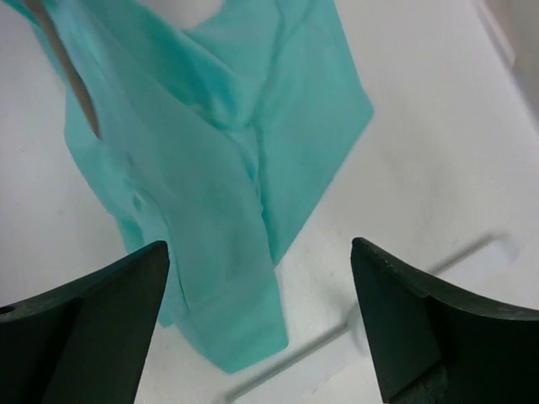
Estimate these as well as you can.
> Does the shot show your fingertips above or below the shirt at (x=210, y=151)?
Below.
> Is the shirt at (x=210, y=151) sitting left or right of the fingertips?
left
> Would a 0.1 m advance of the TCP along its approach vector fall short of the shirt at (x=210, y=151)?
Yes.
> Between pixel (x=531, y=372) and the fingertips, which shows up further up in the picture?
The fingertips.
